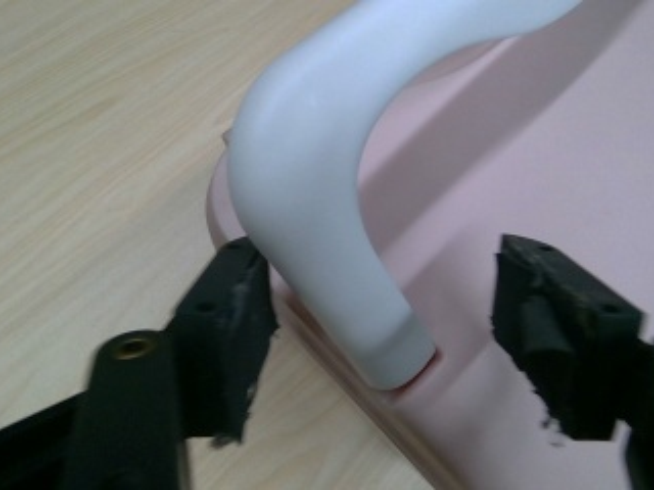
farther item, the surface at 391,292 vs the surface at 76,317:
the surface at 76,317
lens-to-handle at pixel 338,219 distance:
3.3 in
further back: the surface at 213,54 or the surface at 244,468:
the surface at 213,54
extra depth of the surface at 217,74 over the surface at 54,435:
9.2 in
